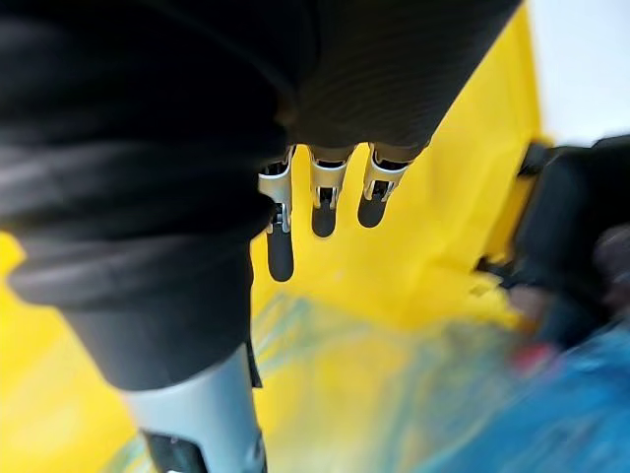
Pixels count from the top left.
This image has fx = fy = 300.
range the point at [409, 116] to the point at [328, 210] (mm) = 87
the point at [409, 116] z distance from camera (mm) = 72
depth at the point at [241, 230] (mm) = 60
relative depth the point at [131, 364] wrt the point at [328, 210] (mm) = -95
